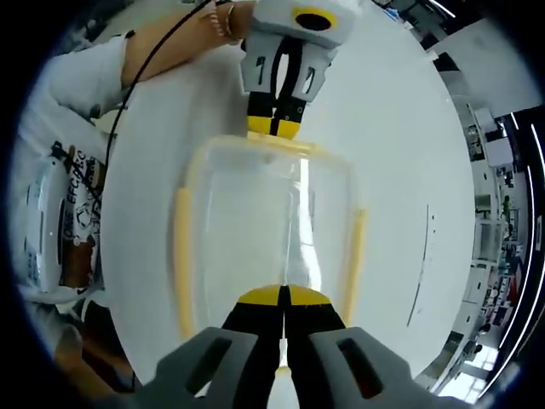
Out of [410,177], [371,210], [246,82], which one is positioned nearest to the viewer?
[246,82]

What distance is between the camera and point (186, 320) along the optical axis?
16.4 centimetres

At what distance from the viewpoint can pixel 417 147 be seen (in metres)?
0.310

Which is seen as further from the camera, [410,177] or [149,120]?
[410,177]

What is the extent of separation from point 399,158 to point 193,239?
0.360 meters

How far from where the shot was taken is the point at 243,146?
0.652 feet

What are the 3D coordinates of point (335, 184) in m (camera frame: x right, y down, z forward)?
(0.071, -0.032, 0.232)

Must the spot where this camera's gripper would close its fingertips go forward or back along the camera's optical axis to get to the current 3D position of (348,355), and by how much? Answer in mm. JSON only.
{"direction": "back", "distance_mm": 85}

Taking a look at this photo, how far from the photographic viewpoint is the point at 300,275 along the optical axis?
0.689 feet

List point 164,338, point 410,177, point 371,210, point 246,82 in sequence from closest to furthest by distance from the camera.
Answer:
point 246,82 < point 164,338 < point 371,210 < point 410,177

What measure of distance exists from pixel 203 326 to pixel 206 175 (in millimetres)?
183

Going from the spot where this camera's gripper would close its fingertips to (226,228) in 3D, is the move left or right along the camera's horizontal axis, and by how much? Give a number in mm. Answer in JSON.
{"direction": "left", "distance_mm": 73}

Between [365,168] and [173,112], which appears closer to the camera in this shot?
[173,112]

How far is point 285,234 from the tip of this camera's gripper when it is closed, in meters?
0.084

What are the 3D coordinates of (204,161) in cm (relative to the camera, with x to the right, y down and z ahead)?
(-8.8, -5.3, 18.5)

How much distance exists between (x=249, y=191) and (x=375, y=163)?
20.3cm

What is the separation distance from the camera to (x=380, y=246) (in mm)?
251

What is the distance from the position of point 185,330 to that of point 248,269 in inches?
4.80

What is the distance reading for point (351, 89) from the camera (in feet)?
0.849

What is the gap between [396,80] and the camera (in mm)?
323

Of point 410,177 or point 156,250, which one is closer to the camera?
point 156,250

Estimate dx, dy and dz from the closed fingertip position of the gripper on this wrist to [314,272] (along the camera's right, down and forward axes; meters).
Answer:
(0.029, 0.026, 0.088)

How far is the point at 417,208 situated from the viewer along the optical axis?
0.291 metres

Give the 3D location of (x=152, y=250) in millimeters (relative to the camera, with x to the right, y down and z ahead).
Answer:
(-148, 49, 161)

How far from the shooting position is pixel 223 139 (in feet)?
0.631

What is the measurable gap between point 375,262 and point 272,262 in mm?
166

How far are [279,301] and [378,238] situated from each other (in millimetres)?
225
